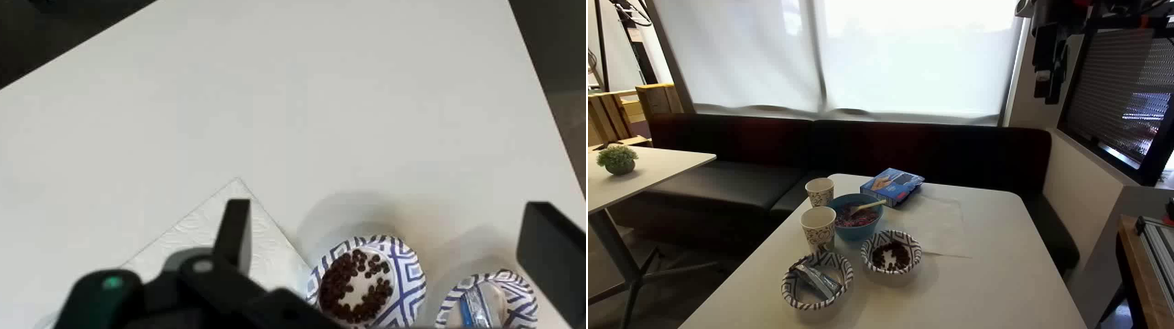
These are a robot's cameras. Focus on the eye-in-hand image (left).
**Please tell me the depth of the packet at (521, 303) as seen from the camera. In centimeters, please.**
65.3 centimeters

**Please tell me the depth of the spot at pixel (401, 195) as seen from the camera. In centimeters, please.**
61.2 centimeters

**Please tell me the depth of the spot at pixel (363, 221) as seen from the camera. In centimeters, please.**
60.5 centimeters

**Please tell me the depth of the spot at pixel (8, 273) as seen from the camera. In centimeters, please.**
51.2 centimeters

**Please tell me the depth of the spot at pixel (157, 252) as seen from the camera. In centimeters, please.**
54.6 centimeters

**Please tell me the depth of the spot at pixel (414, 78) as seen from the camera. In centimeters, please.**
58.5 centimeters

